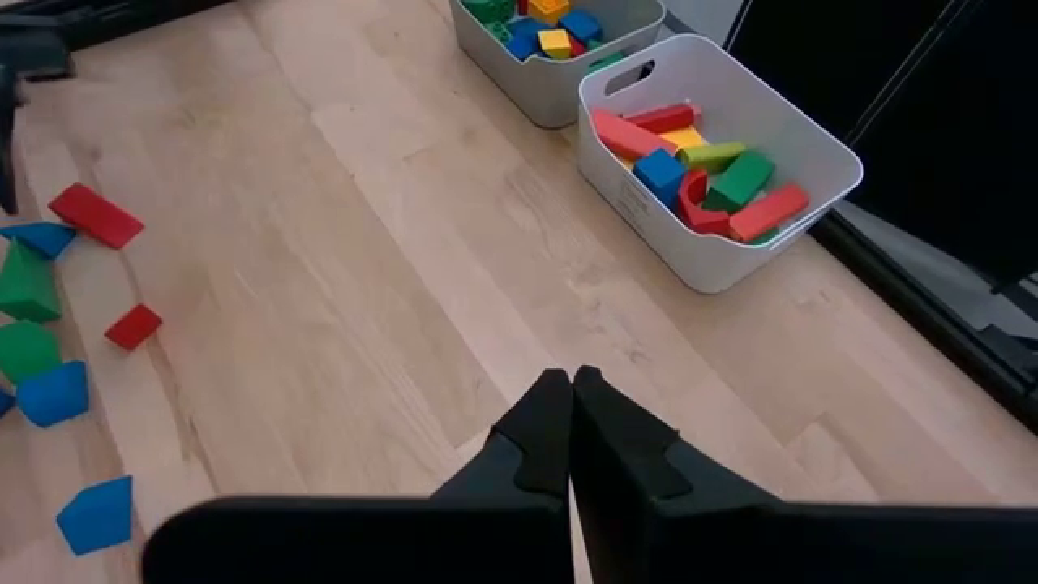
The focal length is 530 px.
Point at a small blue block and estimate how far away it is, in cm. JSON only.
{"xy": [94, 518], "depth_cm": 32.5}
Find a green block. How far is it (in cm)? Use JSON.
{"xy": [30, 302], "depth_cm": 37.4}
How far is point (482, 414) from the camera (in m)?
0.370
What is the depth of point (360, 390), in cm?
37.6
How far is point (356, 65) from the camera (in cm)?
54.3
